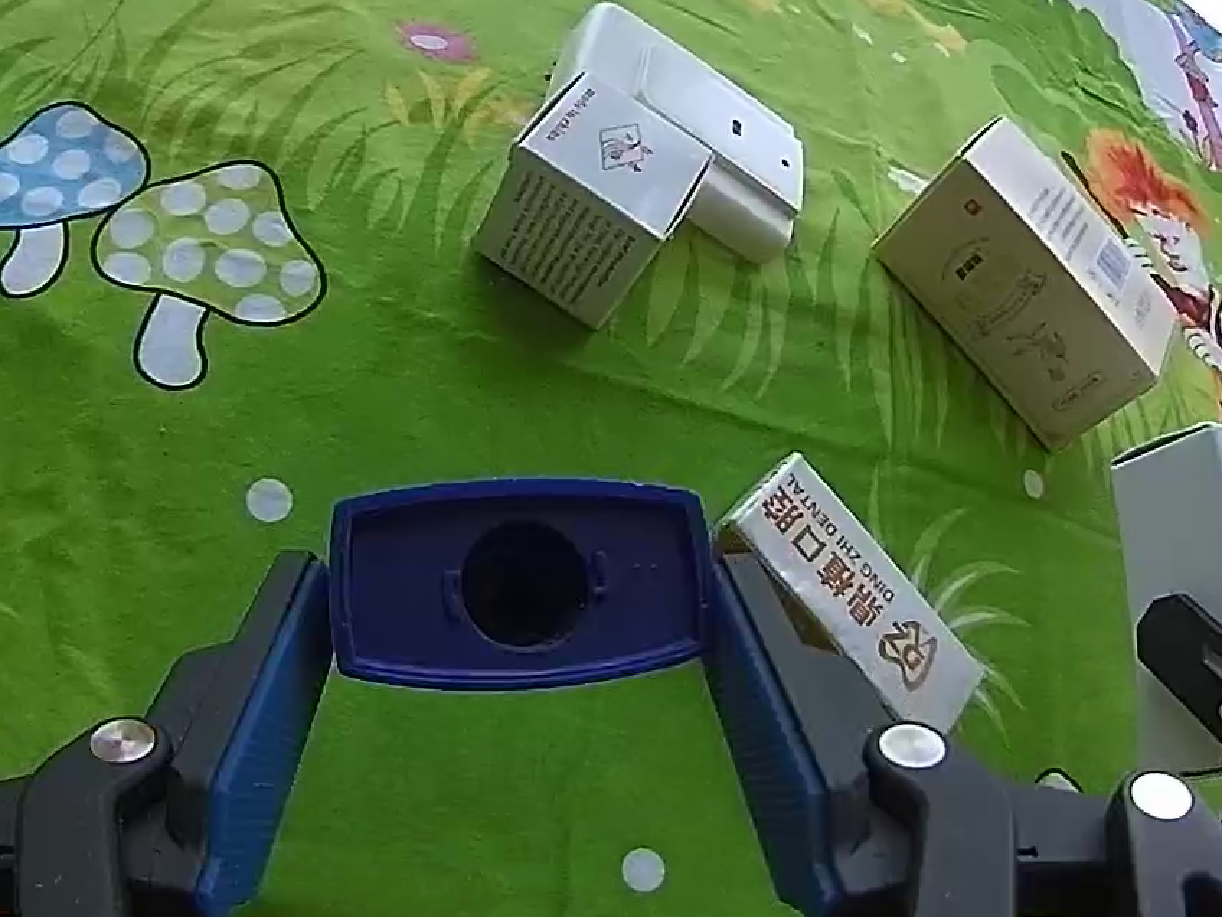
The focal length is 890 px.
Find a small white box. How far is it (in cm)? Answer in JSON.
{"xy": [603, 178], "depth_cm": 20.0}
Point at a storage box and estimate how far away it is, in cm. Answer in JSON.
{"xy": [1003, 248], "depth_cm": 24.1}
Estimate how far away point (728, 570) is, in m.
0.107
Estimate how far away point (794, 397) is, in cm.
23.8
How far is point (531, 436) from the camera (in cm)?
20.8
